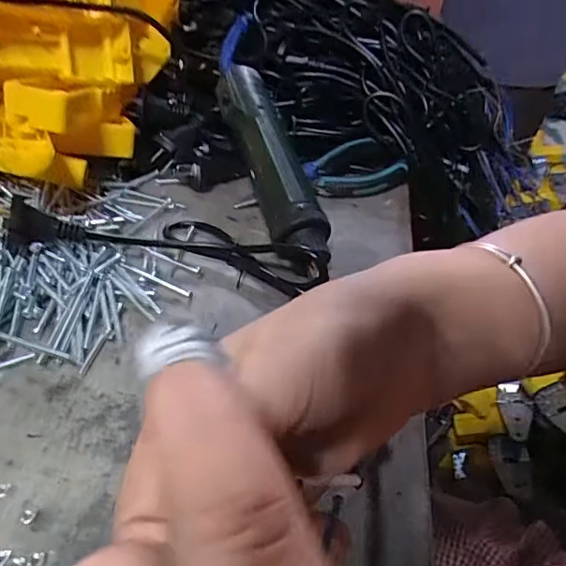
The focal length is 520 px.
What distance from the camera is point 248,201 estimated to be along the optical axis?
444 mm

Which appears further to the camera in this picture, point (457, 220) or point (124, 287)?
point (457, 220)

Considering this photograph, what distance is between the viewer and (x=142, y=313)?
32.8cm

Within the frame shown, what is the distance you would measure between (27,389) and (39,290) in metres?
0.07

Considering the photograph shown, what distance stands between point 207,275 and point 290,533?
30.5 centimetres

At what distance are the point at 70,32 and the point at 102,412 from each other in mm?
309

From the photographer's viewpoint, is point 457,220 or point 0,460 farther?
point 457,220

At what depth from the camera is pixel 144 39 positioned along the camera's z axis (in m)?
0.46

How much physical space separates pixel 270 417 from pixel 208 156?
0.37m

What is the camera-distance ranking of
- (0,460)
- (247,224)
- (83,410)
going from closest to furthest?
(0,460), (83,410), (247,224)

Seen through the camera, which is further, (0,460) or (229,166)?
(229,166)

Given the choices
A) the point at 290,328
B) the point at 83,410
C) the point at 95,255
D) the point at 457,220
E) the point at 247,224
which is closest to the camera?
the point at 290,328

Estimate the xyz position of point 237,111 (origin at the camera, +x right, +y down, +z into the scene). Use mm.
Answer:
(-37, -138, 421)

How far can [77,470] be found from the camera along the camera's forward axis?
0.804 ft

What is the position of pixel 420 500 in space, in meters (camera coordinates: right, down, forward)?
(0.064, 0.101, 0.242)

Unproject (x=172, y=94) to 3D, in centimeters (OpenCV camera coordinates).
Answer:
(-10.2, -17.5, 48.3)

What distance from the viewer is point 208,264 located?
14.63 inches

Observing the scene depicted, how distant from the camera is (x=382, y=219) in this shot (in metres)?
0.43

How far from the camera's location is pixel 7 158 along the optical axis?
31.6 cm

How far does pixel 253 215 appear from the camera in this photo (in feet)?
1.42

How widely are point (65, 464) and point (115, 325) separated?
0.09m

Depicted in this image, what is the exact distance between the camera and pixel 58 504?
9.14 inches

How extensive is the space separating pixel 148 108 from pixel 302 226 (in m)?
0.20
